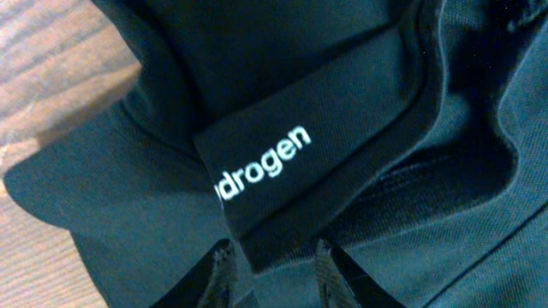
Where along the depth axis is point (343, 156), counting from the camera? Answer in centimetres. 10 cm
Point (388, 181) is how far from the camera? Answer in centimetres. 10 cm
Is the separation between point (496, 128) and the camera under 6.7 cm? Nope
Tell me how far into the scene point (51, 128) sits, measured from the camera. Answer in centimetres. 13 cm
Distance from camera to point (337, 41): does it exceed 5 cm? Yep
